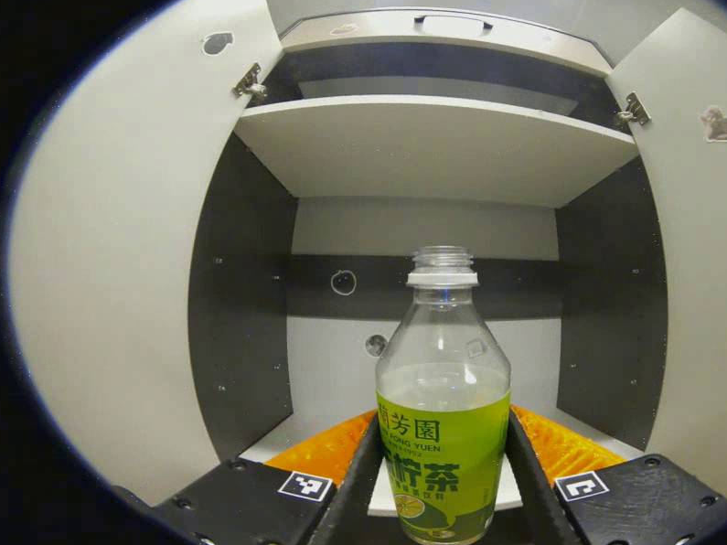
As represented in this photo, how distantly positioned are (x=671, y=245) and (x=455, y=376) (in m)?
0.28

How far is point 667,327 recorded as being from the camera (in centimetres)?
16.8

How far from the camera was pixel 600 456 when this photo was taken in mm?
62

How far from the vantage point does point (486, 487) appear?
9.5 centimetres

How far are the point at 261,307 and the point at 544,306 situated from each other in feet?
1.50

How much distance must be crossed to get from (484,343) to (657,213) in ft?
0.95

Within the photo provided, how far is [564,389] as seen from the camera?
378 mm

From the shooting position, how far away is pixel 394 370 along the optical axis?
0.364 ft

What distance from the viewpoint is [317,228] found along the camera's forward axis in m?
0.49

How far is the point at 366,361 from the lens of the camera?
0.45 metres

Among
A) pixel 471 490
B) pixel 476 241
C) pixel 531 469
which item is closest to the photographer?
pixel 531 469

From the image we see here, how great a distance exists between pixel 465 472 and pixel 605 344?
340 mm

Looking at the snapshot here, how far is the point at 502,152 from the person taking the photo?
30.4cm

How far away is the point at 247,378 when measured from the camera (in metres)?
0.33

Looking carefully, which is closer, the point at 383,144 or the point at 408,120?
the point at 408,120

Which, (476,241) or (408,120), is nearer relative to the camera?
(408,120)

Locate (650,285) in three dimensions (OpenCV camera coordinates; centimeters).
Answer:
(30.5, 1.5, 20.2)

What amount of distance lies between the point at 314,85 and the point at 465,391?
1.623 feet

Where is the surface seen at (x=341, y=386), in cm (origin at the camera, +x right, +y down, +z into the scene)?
(-4.5, 20.6, 44.3)

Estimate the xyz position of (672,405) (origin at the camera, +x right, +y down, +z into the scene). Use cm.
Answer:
(28.3, 15.4, 13.1)

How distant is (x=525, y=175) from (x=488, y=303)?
0.24 metres

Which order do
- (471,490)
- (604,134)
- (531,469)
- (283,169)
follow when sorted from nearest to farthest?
(531,469)
(471,490)
(604,134)
(283,169)

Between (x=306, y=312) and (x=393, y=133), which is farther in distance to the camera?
(x=306, y=312)
